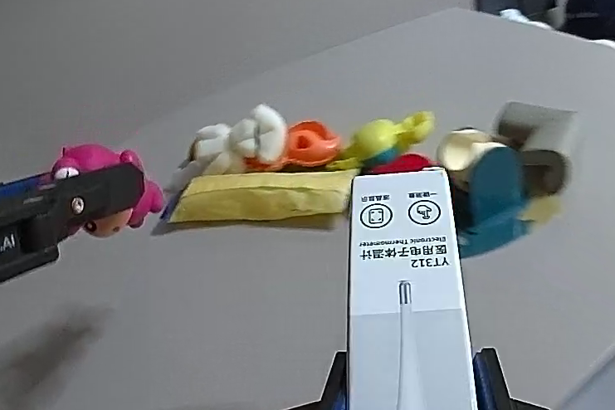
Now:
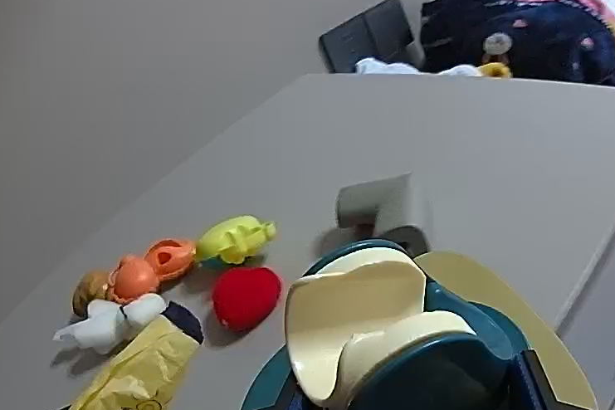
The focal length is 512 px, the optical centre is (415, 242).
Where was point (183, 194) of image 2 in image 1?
[320, 80]
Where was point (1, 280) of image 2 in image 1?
[107, 115]
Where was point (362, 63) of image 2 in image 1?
[507, 12]
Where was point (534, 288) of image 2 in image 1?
out of view
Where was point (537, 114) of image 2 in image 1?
out of view
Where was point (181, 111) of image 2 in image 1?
[331, 4]
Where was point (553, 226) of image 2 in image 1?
out of view
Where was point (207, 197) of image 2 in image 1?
[347, 88]
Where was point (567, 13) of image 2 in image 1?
out of view
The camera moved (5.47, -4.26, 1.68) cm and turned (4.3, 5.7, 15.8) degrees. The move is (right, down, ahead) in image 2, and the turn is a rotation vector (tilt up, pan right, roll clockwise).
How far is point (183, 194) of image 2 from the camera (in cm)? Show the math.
In image 1: (320, 80)
Lens distortion: too large to triangulate
Estimated depth ≈ 49.8 cm
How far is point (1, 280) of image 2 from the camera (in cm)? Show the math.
In image 1: (107, 115)
Lens distortion: too large to triangulate
Estimated depth ≈ 42.0 cm
